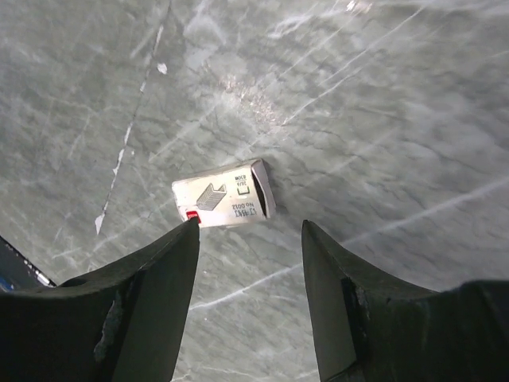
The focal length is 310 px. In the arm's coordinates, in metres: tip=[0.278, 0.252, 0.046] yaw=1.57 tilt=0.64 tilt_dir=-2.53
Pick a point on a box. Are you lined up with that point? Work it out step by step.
Box: at (228, 195)
Where the gripper would land if lowered vertically: (266, 211)
Offset right in the picture ~ -0.021 m
Offset up in the picture ~ 0.007 m
Picture right, in the arm's axes = (cos(yaw), sin(yaw)) = (cos(1.57), sin(1.57)) = (0.001, 1.000)
Picture up, in the arm's axes = (-sin(yaw), cos(yaw)) = (-1.000, 0.001)
Move = offset right * picture right + offset up * picture up = -0.021 * (0.001, 1.000) + 0.007 * (-1.000, 0.001) = (-0.007, -0.021) m
New position = tip + move = (0.278, 0.252) + (-0.007, -0.021) = (0.271, 0.231) m
Distance to move = sqrt((-0.007)**2 + (-0.021)**2) = 0.022 m
Lined up (within 0.02 m)? 0.022 >= 0.02, so no
